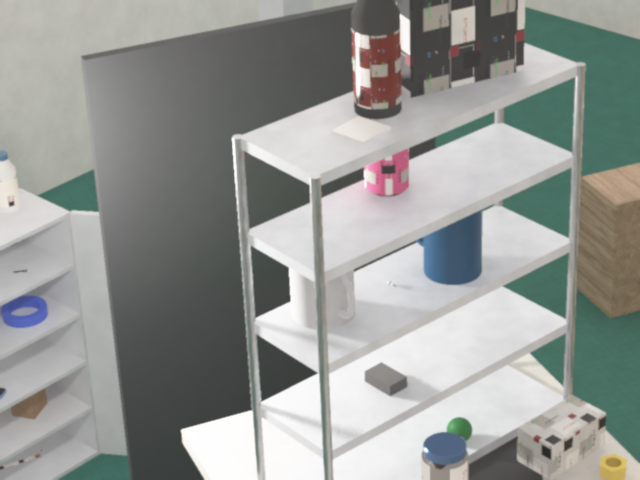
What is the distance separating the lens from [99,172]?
2.827m

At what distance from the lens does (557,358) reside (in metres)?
4.495

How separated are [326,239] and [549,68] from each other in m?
0.415

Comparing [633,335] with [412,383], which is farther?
[633,335]

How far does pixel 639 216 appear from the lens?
14.848 ft

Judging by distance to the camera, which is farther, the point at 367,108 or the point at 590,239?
the point at 590,239

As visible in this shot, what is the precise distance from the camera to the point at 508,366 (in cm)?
280.8

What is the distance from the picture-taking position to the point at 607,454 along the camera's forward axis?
2619 millimetres

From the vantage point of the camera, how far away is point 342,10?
2.872 m

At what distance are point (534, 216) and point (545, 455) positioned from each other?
266.3 cm

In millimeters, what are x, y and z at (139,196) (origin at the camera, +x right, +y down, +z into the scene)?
(-304, -73, 2877)

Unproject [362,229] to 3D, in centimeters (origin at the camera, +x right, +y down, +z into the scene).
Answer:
(5.8, -1.4, 233.9)

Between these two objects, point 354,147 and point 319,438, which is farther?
point 319,438

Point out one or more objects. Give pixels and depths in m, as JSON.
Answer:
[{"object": "nut", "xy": [613, 467], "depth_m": 2.557}, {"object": "box", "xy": [561, 437], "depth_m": 2.556}]

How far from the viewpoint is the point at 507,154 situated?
2.519m

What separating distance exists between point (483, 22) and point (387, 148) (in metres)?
0.257

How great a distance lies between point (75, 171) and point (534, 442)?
3.189 m

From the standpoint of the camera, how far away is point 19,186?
5.351 m
